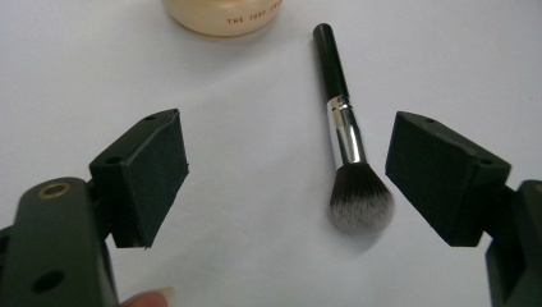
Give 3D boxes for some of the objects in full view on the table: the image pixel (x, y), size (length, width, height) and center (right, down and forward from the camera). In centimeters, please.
black makeup brush: [359, 202], [16.1, 3.1, 2.4], [4.7, -2.9, 18.6] cm

